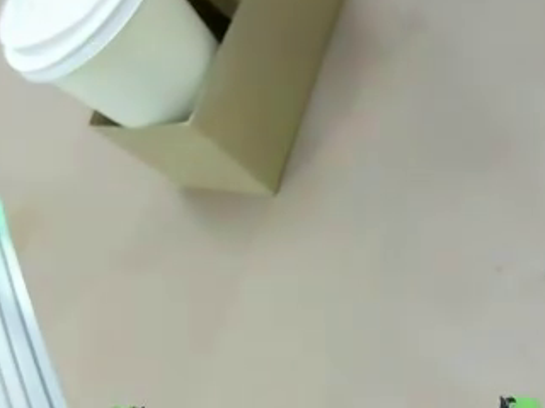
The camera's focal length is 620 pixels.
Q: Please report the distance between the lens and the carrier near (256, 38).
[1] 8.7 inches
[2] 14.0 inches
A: 2
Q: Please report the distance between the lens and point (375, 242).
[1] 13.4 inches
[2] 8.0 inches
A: 1
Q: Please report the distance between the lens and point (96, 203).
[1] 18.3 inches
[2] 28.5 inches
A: 1
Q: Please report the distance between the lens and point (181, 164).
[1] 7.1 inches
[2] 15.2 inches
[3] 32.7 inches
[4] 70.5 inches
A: 2
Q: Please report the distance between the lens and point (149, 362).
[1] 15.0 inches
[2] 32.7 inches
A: 1
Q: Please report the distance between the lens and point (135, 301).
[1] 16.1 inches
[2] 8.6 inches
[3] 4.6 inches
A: 1
